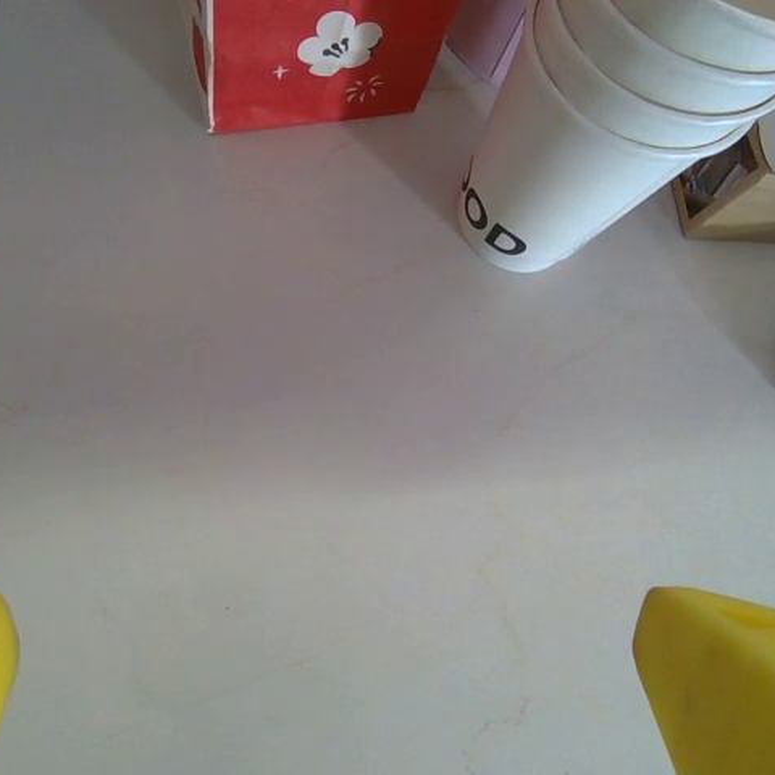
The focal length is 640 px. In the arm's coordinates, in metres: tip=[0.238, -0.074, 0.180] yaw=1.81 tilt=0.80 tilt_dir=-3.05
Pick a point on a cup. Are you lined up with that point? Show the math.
Cup: at (645, 121)
Spot straight below the gripper: (263, 615)
Offset right in the picture ~ 0.109 m
Offset up in the picture ~ 0.144 m
Picture right, in the arm's axes = (cos(yaw), sin(yaw)) = (cos(1.81), sin(1.81)) = (-0.237, 0.972)
Picture up, in the arm's axes = (-sin(yaw), cos(yaw)) = (-0.972, -0.237)
Move = offset right * picture right + offset up * picture up = 0.109 * (-0.237, 0.972) + 0.144 * (-0.972, -0.237) = (-0.166, 0.072) m
Goal = tip + move = (0.238, -0.074) + (-0.166, 0.072) = (0.072, -0.002) m
Distance to move = sqrt((-0.166)**2 + 0.072**2) = 0.181 m
Lined up (within 0.02 m)? 0.181 >= 0.02, so no
